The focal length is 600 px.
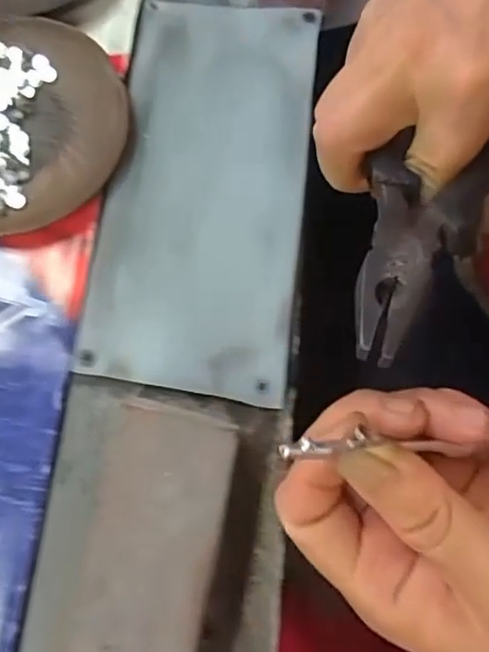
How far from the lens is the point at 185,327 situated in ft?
0.893

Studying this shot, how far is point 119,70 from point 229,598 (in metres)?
0.247

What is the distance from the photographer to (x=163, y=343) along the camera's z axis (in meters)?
0.271

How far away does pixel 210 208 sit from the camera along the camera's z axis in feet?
0.897

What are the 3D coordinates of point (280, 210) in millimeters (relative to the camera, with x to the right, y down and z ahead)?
(16, -56, 275)

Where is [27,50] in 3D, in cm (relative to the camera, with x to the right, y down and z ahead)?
(-11.3, -14.3, 28.2)

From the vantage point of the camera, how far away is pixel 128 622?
24.2 centimetres

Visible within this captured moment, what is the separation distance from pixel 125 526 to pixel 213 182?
5.79 inches

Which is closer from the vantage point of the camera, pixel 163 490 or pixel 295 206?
pixel 163 490

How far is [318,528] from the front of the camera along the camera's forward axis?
215mm

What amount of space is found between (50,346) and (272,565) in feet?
0.432

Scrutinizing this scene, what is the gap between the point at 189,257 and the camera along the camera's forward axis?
27.2cm

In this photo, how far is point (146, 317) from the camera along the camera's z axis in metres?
0.270

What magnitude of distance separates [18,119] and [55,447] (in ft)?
0.518

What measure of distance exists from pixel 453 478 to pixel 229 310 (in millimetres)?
108

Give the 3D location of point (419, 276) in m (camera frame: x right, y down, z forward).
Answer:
(0.059, -0.019, 0.209)

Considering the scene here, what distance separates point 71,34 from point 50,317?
14.6 centimetres

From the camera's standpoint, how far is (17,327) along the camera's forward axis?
0.278 meters

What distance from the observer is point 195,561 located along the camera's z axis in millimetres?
245
